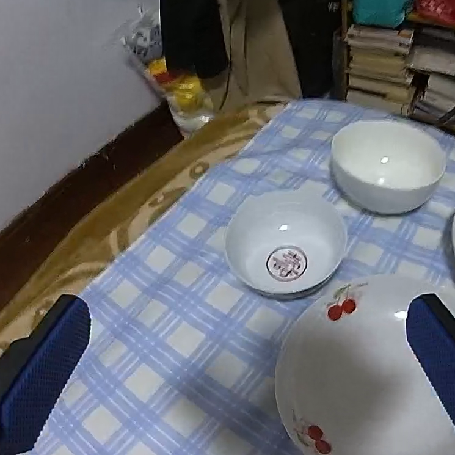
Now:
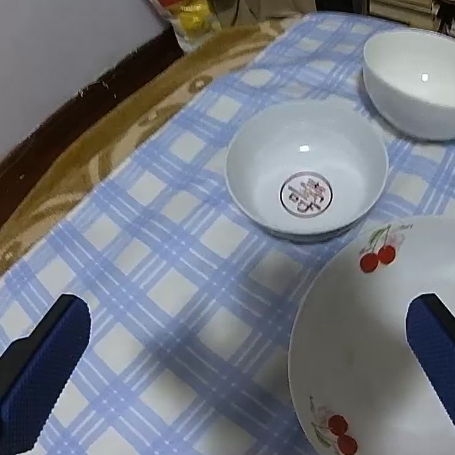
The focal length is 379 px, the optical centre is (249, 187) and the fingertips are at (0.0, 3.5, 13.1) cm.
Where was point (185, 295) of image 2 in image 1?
[195, 341]
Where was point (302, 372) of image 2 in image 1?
[285, 394]
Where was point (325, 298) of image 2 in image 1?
[302, 340]
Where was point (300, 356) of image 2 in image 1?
[283, 381]
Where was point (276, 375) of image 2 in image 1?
[266, 397]
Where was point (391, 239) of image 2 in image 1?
[351, 295]
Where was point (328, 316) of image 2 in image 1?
[304, 352]
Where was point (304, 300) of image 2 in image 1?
[285, 340]
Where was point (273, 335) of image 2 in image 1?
[263, 368]
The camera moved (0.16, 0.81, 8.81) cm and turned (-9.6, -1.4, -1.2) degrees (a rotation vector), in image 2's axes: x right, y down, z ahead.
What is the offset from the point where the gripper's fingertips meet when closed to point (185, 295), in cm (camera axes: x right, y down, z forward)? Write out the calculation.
Match in image 1: (195, 341)
Lens distortion: too large to triangulate
Depth by eye ≈ 25.8 cm
Right of the camera ≈ -4.5 cm
Down from the camera ≈ 7.6 cm
From the fingertips = (right, down, depth) − fingertips = (-4.5, 7.6, 25.8) − (0.0, 3.5, 13.1) = (-4.5, 4.1, 12.7) cm
Between the fingers? no
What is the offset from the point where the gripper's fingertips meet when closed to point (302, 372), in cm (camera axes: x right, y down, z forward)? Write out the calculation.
Match in image 1: (285, 394)
Lens distortion: too large to triangulate
Depth by eye ≈ 20.2 cm
Right of the camera ≈ 3.1 cm
Down from the camera ≈ 10.9 cm
From the fingertips = (right, down, depth) − fingertips = (3.1, 10.9, 20.2) − (0.0, 3.5, 13.1) = (3.1, 7.4, 7.1) cm
Between the fingers? no
